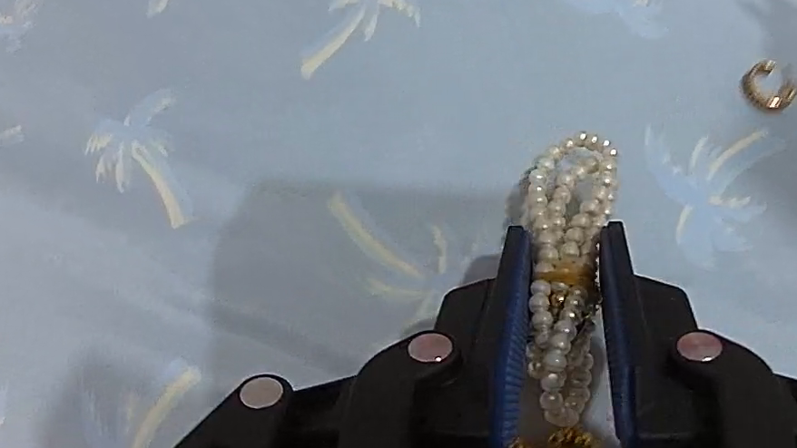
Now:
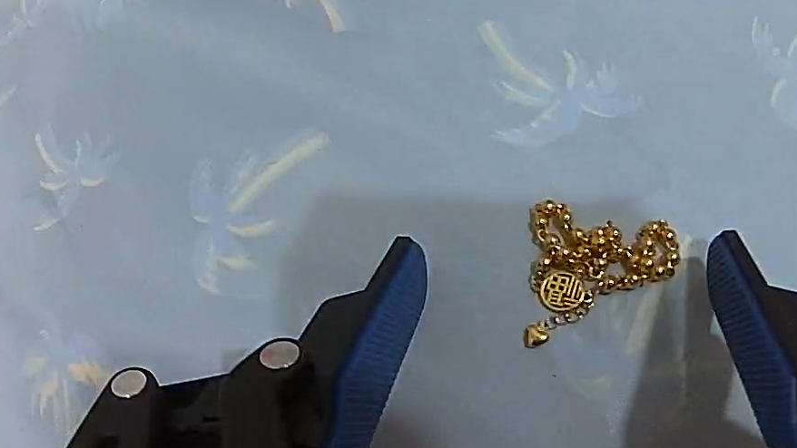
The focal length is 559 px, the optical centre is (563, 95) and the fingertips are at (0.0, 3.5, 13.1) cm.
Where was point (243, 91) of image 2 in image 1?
[100, 309]
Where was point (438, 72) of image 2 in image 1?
[293, 268]
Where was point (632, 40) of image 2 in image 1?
[505, 189]
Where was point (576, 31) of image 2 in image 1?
[437, 182]
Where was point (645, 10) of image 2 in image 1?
[516, 141]
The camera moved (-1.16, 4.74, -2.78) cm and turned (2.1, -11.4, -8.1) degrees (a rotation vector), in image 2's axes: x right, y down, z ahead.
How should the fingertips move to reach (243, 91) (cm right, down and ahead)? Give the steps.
Same point in image 1: (100, 309)
Lens distortion: too large to triangulate
Depth by eye ≈ 15.5 cm
Right of the camera ≈ -10.0 cm
Down from the camera ≈ -0.1 cm
Offset = (right, down, depth) - fingertips = (-10.0, -0.1, 15.5) - (0.0, 3.5, 13.1) = (-10.0, -3.6, 2.4) cm
Would closing now pinch that exact spot? no
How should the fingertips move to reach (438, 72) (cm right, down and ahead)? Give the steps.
Same point in image 1: (293, 268)
Lens distortion: too large to triangulate
Depth by eye ≈ 16.2 cm
Right of the camera = (x - centre x) · depth / focal length = (438 - 563) · 16.2 / 559 = -3.6 cm
Down from the camera = (y - centre y) · depth / focal length = (72 - 95) · 16.2 / 559 = -0.7 cm
Offset = (right, down, depth) - fingertips = (-3.6, -0.7, 16.2) - (0.0, 3.5, 13.1) = (-3.6, -4.2, 3.1) cm
Would closing now pinch that exact spot? no
